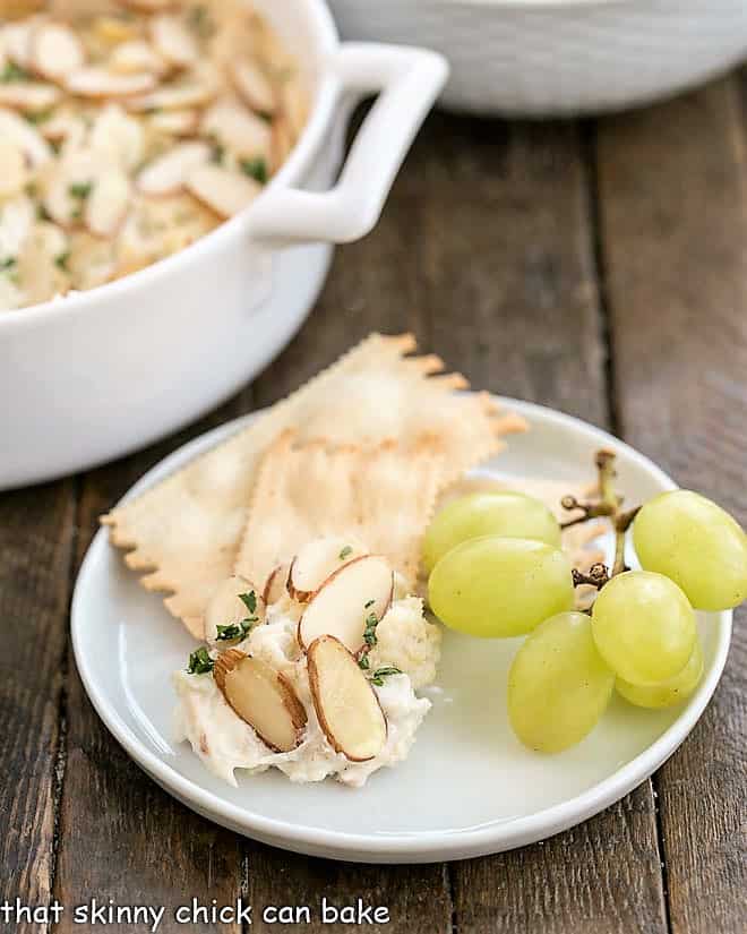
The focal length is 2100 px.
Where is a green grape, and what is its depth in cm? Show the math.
Location: (500, 585)
Opposite edges: (428, 593), (571, 579)
Apparent size = √((571 − 428)² + (593 − 579)²) = 144 px
True size ≈ 2.9 cm
Distance = focal length × true size ÷ apparent size = 2100 × 2.9 ÷ 144 = 42.3 cm
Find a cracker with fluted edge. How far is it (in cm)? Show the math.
Location: (319, 409)
Opposite edges: (126, 558), (458, 375)
Apparent size = √((458 − 126)² + (558 − 375)²) = 379 px
True size ≈ 8.6 cm
Distance = focal length × true size ÷ apparent size = 2100 × 8.6 ÷ 379 = 47.7 cm
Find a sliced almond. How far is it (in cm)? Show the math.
Location: (345, 701)
Opposite edges: (319, 636), (369, 759)
Apparent size = √((369 − 319)² + (759 − 636)²) = 133 px
True size ≈ 2.5 cm
Distance = focal length × true size ÷ apparent size = 2100 × 2.5 ÷ 133 = 39.5 cm
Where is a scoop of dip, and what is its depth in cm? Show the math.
Location: (288, 659)
Opposite edges: (177, 711), (435, 668)
Apparent size = √((435 − 177)² + (711 − 668)²) = 262 px
True size ≈ 5.1 cm
Distance = focal length × true size ÷ apparent size = 2100 × 5.1 ÷ 262 = 40.9 cm
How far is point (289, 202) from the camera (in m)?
0.458
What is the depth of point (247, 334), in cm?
48.6
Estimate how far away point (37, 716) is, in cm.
44.4
